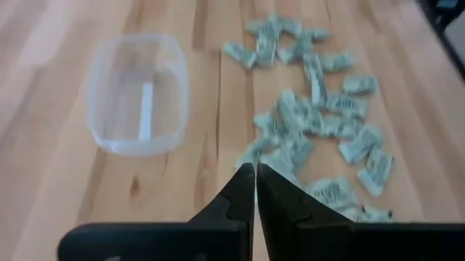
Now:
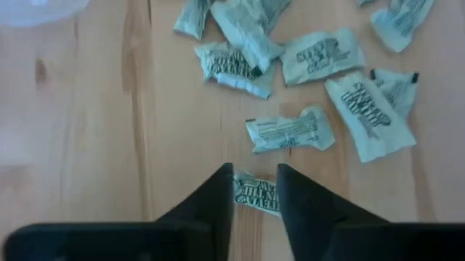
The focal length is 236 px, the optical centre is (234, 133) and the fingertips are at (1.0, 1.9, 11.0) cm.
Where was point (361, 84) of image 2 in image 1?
[357, 216]
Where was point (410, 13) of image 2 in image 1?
[378, 173]
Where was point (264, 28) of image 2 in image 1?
[294, 174]
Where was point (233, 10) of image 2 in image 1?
[275, 162]
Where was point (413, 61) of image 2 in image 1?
[387, 202]
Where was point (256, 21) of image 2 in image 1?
[290, 171]
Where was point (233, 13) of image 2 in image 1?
[276, 163]
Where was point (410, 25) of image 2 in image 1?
[380, 180]
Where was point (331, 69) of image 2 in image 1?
[337, 204]
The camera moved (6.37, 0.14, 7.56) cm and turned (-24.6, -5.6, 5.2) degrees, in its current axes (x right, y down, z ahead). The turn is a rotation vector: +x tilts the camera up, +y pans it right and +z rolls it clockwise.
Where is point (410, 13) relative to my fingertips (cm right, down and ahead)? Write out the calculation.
Same point in image 1: (378, 173)
Lens distortion: small
With the camera's turn undone = (378, 173) rotated by (24.6, 5.6, -5.2) degrees = (416, 53)
Disparity in y = 53 − 13 = 40 px
Pixels from centre = 53 − 133 = -80 px
Depth = (focal length × move down − pixels from centre × move ahead) ÷ disparity = (236 × 0.14 − (-80) × 7.56) ÷ 40 = (33.04 − (-604.8)) ÷ 40 = 637.84 ÷ 40 = 15.9 cm
Right of the camera ≈ 12.0 cm
Down from the camera ≈ -8.2 cm
From the fingertips = (right, down, depth) − fingertips = (12.0, -8.2, 15.9) − (1.0, 1.9, 11.0) = (11.0, -10.1, 4.9) cm
Would the fingertips close on that exact spot? no
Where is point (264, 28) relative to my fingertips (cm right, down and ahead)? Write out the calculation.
Same point in image 1: (294, 174)
Lens distortion: small
With the camera's turn undone = (294, 174) rotated by (24.6, 5.6, -5.2) degrees = (320, 63)
Disparity in x = 320 − 264 = 56 px
Pixels from centre = 320 − 234 = 86 px
Depth = (focal length × move right − pixels from centre × move ahead) ÷ disparity = (236 × 6.37 − 86 × 7.56) ÷ 56 = (1503.32 − 650.16) ÷ 56 = 853.16 ÷ 56 = 15.2 cm
Right of the camera = (x − centre x) × depth ÷ focal length = (264 − 234) × 15.2 ÷ 236 = 1.9 cm
Down from the camera = (y − centre y) × depth ÷ focal length = (28 − 133) × 15.2 ÷ 236 = -6.8 cm
From the fingertips = (right, down, depth) − fingertips = (1.9, -6.8, 15.2) − (1.0, 1.9, 11.0) = (0.9, -8.7, 4.2) cm
Would the fingertips close on that exact spot? no
